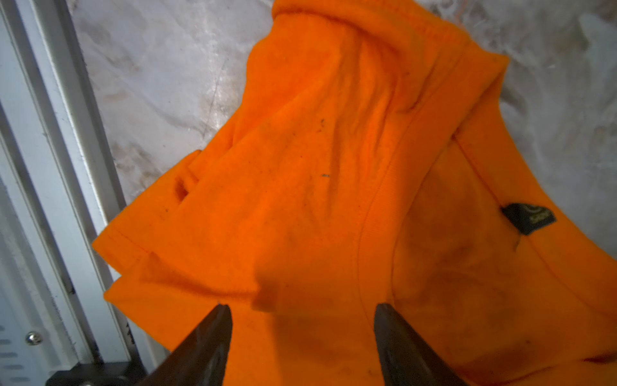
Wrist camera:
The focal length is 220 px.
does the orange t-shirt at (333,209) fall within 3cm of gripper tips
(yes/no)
No.

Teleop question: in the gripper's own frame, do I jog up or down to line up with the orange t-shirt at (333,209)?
Up.

